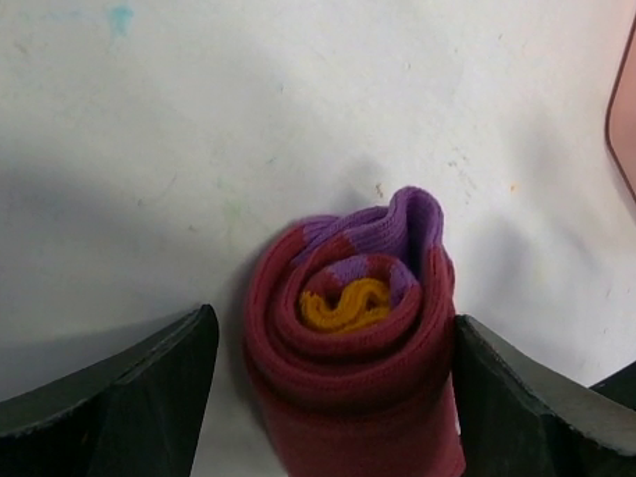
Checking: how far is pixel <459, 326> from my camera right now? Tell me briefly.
Looking through the camera, pixel <459, 326> is about 0.13 m away.
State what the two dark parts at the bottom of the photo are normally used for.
gripping and holding objects
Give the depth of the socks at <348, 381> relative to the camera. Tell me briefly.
The socks at <348, 381> appears at a camera distance of 0.13 m.
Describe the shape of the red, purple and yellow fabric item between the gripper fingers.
It is rolled up into a rounded, spiral bundle.
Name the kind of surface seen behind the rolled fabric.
a pale, flat surface with small coloured marks
